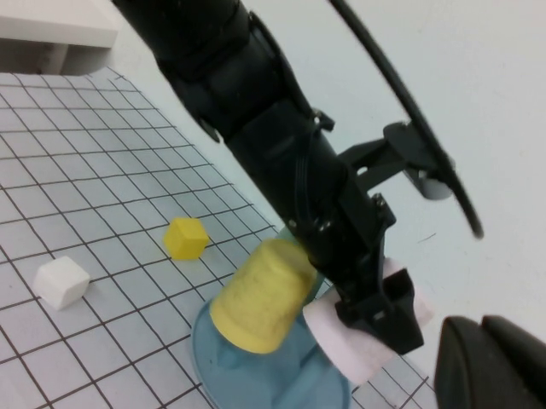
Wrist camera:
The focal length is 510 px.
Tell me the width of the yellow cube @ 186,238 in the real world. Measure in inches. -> 2 in
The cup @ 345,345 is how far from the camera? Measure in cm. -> 36 cm
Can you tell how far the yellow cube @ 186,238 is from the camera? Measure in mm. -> 517 mm
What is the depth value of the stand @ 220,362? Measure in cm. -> 45 cm
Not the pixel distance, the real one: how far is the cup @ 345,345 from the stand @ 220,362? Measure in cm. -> 14 cm
